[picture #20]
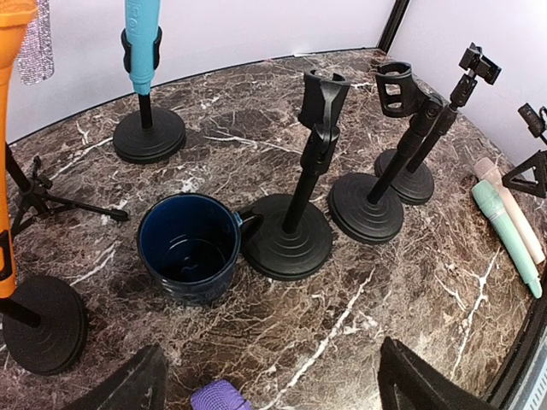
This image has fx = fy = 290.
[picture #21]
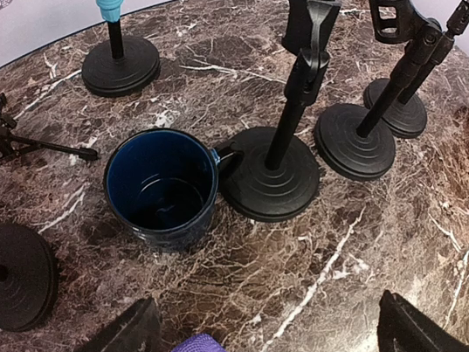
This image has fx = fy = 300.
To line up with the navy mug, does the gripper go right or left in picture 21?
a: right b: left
b
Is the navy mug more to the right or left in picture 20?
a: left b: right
a
